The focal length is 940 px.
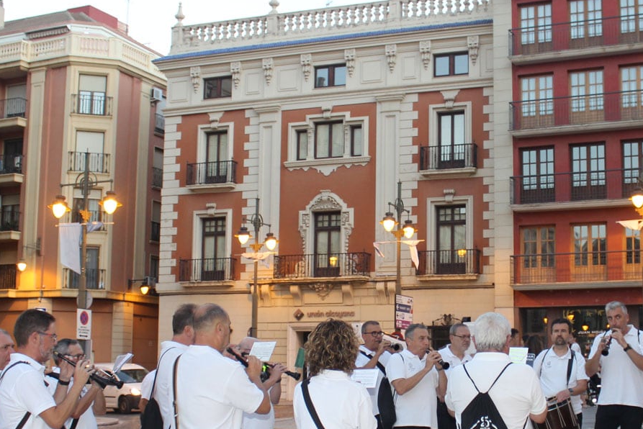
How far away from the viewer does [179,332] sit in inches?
293

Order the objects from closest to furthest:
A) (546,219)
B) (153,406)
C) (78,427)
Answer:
(78,427)
(153,406)
(546,219)

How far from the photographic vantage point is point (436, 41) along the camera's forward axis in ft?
126

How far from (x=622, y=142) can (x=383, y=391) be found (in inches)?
1113

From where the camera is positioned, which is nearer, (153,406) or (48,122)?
(153,406)

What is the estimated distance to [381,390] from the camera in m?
9.18

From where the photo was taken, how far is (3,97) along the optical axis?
46932 millimetres

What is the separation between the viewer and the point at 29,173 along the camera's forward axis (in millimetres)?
44891

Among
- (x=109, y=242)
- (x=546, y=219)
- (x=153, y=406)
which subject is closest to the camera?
(x=153, y=406)

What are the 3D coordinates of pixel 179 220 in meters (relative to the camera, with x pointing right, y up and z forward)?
(-6.09, -0.29, 41.60)

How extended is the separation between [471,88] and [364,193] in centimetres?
605

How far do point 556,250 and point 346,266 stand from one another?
842 cm

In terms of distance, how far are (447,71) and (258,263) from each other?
10895 millimetres

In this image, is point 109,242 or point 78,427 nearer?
point 78,427

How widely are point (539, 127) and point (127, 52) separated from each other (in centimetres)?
2076

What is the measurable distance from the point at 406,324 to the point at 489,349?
1761 cm

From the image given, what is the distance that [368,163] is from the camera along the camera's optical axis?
38.5 m

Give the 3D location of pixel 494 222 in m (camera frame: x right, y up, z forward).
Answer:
(6.71, -0.31, 36.13)

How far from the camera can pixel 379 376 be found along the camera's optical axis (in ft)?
30.8

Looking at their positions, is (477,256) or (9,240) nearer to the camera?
(477,256)

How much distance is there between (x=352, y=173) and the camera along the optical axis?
38.7 metres

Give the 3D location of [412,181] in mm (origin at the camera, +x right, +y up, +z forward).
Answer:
(3684, 1311, 37705)

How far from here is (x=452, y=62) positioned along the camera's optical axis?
38.3m
